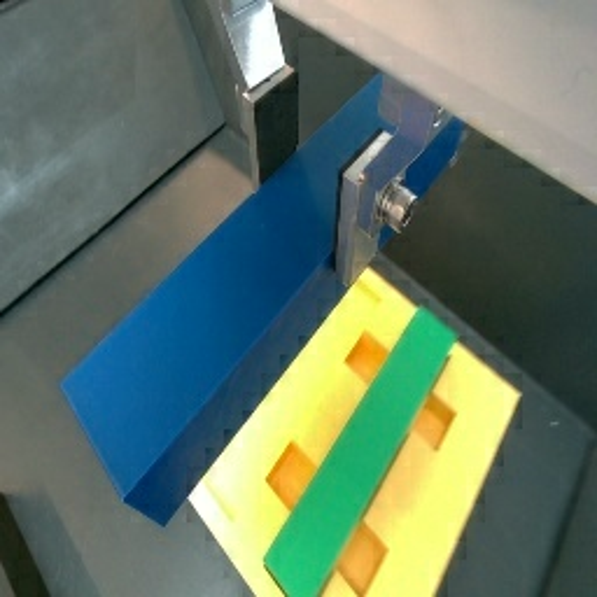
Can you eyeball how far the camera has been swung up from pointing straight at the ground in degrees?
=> Approx. 34°.
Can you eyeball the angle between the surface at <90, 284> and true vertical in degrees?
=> Approx. 90°.
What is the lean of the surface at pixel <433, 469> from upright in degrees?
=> Approx. 88°.
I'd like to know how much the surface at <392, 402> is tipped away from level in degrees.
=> Approx. 0°.
